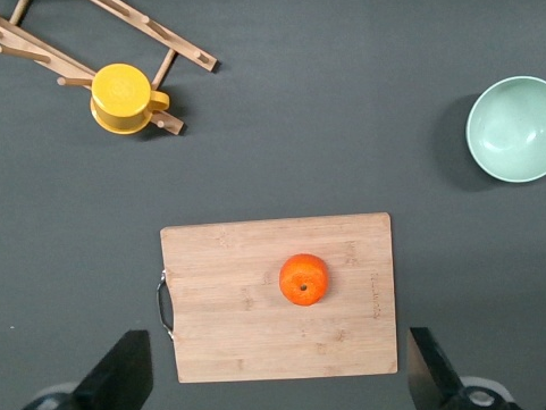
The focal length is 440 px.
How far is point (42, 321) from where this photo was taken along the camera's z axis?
710mm

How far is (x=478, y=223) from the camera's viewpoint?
0.607 meters

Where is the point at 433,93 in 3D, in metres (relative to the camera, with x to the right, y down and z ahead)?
(0.222, -0.155, 0.590)

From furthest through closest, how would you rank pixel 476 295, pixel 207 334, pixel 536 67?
pixel 207 334, pixel 476 295, pixel 536 67

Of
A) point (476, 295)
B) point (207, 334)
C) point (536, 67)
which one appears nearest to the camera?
point (536, 67)

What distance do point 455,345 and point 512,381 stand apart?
10.2cm

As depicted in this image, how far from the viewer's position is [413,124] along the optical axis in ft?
1.965

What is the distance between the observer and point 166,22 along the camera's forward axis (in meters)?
0.621

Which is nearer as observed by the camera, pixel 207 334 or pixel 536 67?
pixel 536 67

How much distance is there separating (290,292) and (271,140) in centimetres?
21.3

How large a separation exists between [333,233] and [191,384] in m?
0.324

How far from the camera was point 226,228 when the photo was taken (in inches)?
25.23

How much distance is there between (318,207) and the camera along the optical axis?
2.074 feet

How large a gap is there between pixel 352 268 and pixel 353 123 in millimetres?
206

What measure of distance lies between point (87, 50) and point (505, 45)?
585mm

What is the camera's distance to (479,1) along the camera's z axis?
56.5 centimetres

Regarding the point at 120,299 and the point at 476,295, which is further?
the point at 120,299

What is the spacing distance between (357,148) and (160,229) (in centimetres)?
31.1

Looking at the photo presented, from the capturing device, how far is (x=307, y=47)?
60.2cm

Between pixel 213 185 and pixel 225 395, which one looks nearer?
pixel 213 185

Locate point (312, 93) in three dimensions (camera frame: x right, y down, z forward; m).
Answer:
(0.056, -0.156, 0.610)

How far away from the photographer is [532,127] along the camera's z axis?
1.857ft

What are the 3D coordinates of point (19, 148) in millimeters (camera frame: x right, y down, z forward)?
(-371, -84, 673)
